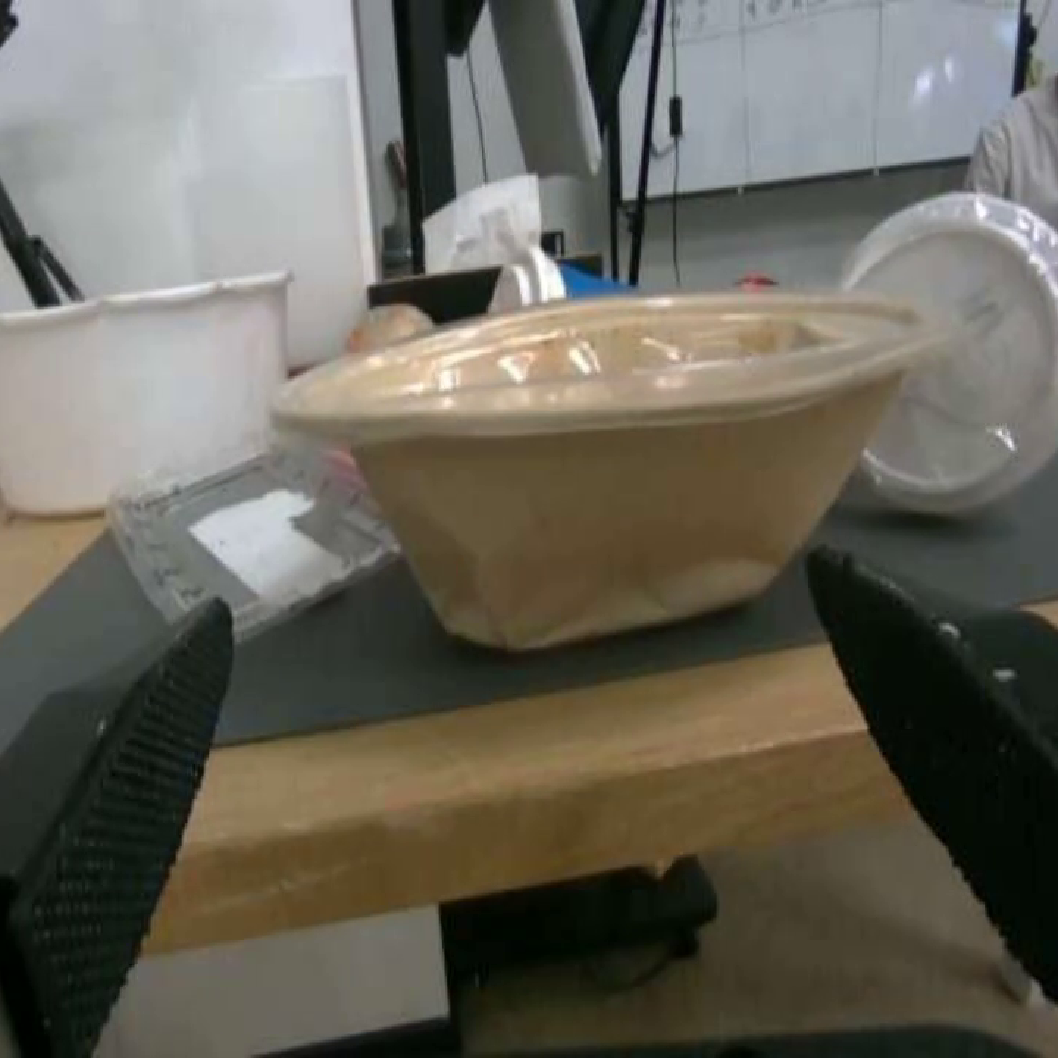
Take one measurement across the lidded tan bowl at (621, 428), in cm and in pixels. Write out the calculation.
True size ≈ 11.7 cm
Edge pixels: (595, 299), (661, 623)
Apparent size = √((661 - 595)² + (623 - 299)²) = 331 px
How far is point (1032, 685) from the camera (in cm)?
7.5
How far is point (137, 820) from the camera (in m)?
0.09
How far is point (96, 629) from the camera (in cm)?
26.5
